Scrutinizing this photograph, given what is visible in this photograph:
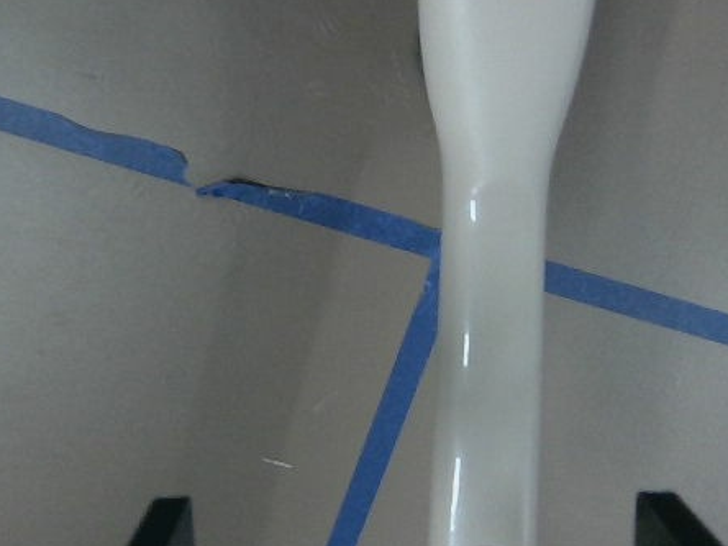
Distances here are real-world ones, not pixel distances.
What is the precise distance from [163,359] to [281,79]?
0.099 meters

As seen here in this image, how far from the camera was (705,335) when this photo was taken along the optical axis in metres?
0.240

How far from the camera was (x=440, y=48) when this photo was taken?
0.522ft

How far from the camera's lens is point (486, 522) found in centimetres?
16.7

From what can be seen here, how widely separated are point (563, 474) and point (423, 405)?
54 millimetres

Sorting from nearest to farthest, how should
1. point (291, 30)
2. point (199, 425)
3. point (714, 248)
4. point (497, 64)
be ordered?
point (497, 64) < point (291, 30) < point (714, 248) < point (199, 425)

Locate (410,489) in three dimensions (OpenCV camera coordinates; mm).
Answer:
(16, 74, 263)

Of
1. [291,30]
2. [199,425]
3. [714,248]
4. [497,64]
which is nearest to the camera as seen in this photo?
[497,64]

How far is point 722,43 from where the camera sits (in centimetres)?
20.8

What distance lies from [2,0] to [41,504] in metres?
0.168

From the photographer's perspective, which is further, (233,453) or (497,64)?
(233,453)

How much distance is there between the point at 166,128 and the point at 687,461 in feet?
0.657

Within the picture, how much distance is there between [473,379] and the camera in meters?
0.160

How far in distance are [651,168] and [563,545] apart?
0.136 meters

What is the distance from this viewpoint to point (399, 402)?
0.824 feet

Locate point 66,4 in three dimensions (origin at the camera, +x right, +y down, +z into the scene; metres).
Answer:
(-0.083, -0.075, 0.208)

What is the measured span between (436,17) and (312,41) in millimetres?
62

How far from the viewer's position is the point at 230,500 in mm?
266

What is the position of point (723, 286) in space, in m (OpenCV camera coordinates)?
(0.111, 0.004, 0.235)

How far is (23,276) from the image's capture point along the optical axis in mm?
237

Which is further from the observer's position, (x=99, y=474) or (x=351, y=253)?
(x=99, y=474)

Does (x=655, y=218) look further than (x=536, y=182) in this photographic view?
Yes

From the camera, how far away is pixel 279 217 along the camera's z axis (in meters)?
0.229
